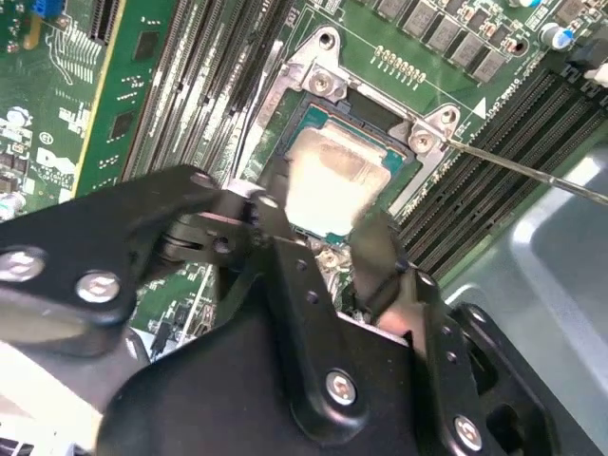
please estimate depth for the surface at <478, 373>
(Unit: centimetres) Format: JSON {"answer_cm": 10.1}
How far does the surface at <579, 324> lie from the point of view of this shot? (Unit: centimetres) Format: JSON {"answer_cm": 13.6}
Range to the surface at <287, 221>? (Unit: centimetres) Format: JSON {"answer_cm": 11.0}
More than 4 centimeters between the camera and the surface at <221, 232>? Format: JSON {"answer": true}
